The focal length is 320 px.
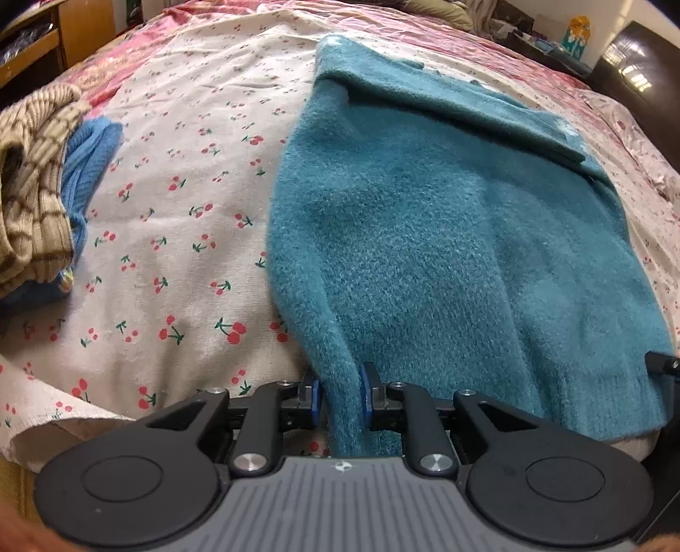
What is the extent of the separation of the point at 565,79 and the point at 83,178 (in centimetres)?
166.8

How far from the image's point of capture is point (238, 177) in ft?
0.68

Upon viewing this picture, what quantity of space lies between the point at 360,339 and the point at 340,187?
0.10 metres

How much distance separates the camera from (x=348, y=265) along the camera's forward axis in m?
0.18

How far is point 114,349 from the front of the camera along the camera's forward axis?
14.9 cm

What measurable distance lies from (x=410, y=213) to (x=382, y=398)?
0.14m

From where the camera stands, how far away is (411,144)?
246 mm

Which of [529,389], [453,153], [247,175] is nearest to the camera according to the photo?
[529,389]

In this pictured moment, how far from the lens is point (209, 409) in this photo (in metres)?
0.08

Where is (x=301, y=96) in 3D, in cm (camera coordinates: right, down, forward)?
(-4.1, -20.1, 27.3)

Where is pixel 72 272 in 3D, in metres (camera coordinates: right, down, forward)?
(-0.193, -0.016, 0.165)

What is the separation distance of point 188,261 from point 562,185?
1.249 ft

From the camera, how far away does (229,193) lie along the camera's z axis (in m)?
0.20

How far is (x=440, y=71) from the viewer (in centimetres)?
45.2

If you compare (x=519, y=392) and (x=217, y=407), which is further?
(x=519, y=392)

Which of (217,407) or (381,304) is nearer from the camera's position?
(217,407)

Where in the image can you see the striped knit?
(30, 204)

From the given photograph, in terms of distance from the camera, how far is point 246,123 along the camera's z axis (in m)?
0.24
